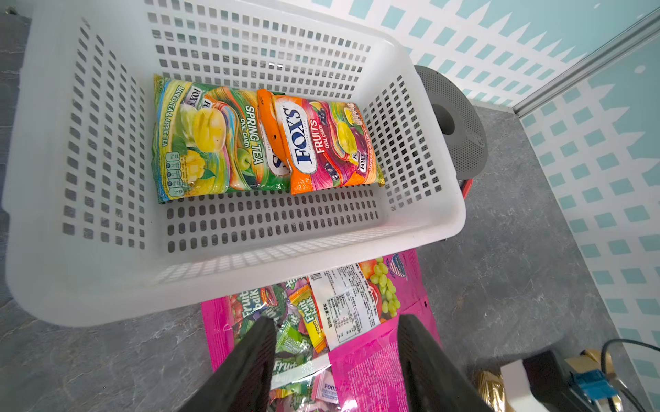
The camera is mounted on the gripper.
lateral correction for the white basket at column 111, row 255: Left.
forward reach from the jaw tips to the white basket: 6.6cm.
